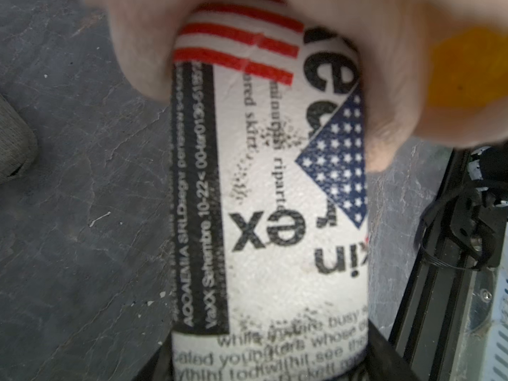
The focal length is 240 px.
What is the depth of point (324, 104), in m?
0.065
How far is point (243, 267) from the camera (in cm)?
6.1
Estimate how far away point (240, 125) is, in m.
0.061
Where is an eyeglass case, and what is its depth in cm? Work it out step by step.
Position in the image: (271, 211)
Endpoints: (172, 199), (366, 196)
Apparent size = √((366 - 172)² + (199 - 196)²) = 194 px
True size ≈ 5.3 cm
Depth = focal length × true size / apparent size = 240 × 5.3 / 194 = 6.6 cm
